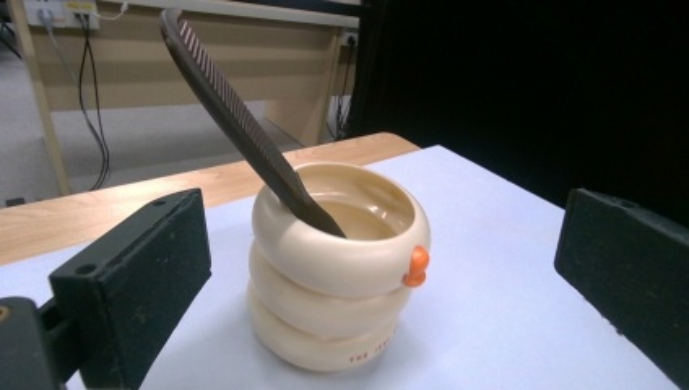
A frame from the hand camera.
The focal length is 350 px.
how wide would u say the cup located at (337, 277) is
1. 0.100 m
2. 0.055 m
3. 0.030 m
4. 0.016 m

1.

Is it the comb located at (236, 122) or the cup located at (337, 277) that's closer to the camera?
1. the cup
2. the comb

2.

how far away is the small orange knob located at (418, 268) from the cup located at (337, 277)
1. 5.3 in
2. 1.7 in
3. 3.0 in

2.

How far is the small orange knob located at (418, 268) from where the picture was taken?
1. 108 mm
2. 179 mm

2.

